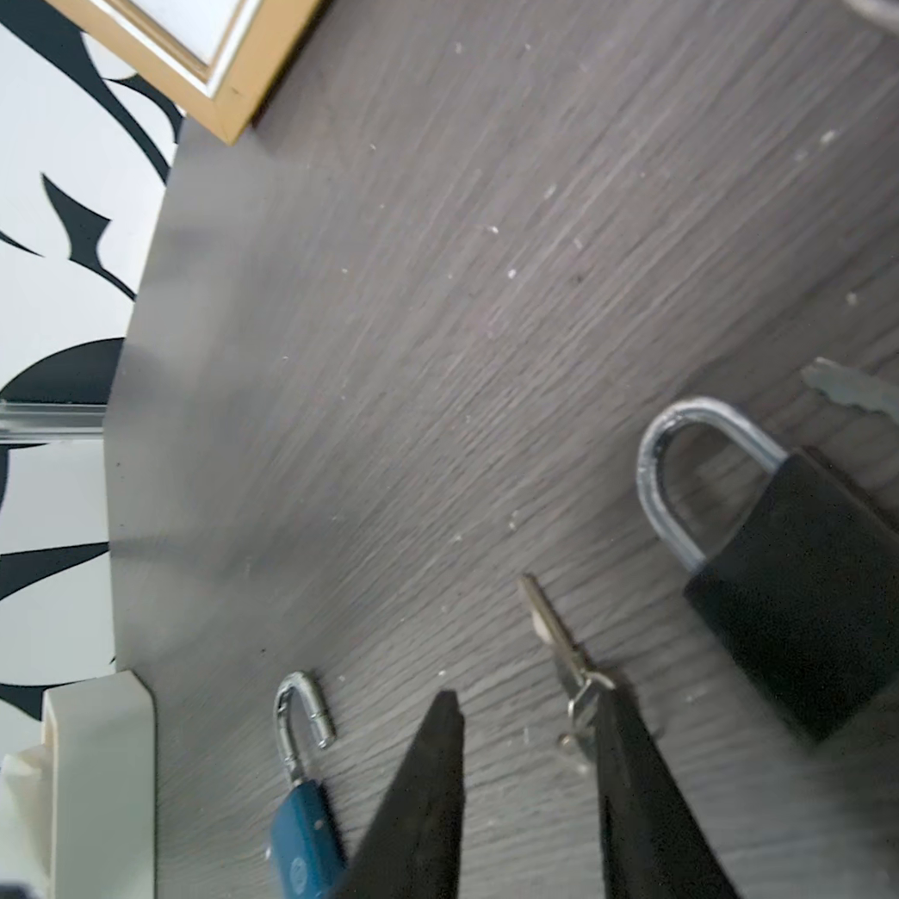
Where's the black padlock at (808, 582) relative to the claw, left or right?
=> Right
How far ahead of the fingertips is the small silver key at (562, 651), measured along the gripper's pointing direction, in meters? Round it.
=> 0.03 m
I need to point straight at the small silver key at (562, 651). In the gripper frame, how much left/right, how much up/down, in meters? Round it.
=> 0.01 m to the right, then 0.02 m down
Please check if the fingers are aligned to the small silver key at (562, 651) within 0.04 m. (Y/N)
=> Y
